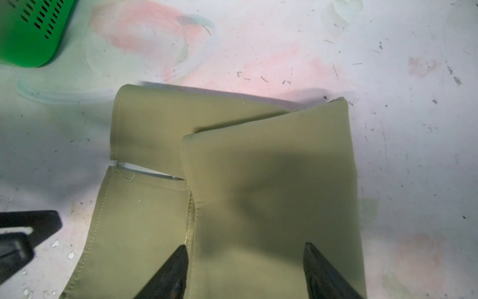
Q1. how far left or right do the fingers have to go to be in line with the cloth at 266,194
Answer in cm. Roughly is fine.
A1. 2 to the right

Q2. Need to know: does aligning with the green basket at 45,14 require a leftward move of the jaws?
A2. Yes

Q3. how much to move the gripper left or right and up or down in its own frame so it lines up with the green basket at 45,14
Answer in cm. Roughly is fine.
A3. 24 to the left / 14 up

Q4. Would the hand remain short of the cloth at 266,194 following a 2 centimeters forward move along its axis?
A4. Yes

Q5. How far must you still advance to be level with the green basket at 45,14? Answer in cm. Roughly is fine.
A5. 19

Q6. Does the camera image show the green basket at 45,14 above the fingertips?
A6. Yes

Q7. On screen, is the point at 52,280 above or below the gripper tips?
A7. Below

